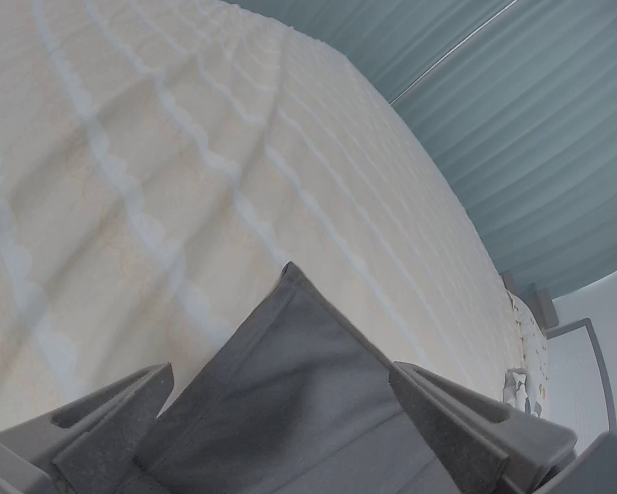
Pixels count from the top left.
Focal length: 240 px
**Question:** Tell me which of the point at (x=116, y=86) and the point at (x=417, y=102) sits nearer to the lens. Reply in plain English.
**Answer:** The point at (x=116, y=86) is nearer.

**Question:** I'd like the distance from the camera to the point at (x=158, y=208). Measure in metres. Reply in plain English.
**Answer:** I'd say 0.133 m.

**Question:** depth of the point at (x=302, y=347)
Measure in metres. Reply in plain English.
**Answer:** Its depth is about 0.156 m.

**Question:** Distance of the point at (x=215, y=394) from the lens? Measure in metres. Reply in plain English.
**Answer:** Somewhere near 0.107 m.

